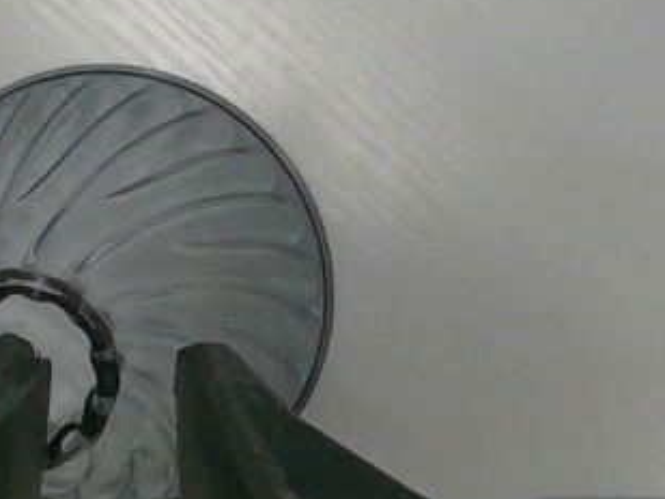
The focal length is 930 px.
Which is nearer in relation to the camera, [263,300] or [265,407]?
[265,407]

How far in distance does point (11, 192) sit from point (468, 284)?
108mm

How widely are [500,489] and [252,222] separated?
0.086 meters

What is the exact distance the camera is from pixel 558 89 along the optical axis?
22.4 cm

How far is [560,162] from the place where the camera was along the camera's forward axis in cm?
22.5

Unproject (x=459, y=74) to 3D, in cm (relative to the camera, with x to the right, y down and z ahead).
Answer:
(2.7, -4.0, 22.1)

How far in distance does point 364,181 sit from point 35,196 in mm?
77

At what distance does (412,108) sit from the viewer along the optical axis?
22.1 cm

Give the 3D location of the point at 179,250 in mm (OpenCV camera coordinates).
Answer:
(-36, 0, 214)

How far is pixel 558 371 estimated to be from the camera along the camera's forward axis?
23.1 centimetres

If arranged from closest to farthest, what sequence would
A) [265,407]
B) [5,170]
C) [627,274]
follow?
[265,407]
[5,170]
[627,274]

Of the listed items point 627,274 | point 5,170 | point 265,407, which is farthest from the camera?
point 627,274

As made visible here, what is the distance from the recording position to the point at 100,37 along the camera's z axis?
8.36 inches

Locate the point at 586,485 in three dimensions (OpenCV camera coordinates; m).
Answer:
(0.057, 0.055, 0.234)

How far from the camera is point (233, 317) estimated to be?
21.7 centimetres

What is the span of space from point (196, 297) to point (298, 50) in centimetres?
6.2

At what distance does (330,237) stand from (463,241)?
0.030 m

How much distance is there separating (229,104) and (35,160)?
47 millimetres

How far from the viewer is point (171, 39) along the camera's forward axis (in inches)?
8.43

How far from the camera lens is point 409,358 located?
8.95 inches

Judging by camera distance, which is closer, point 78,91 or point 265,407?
point 265,407

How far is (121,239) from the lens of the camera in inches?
8.31

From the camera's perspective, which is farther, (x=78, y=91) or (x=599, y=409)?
(x=599, y=409)
